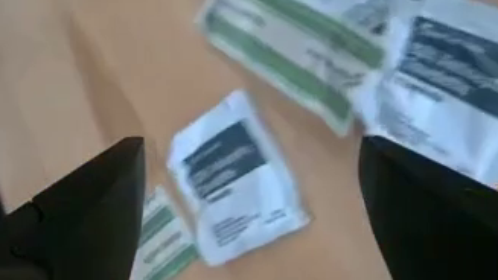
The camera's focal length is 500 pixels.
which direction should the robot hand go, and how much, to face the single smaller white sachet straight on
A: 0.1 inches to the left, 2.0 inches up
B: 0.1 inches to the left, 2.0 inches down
B
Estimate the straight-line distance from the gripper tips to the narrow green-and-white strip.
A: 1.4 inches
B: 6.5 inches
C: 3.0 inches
C
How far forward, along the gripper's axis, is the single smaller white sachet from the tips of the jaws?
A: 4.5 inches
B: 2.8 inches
B
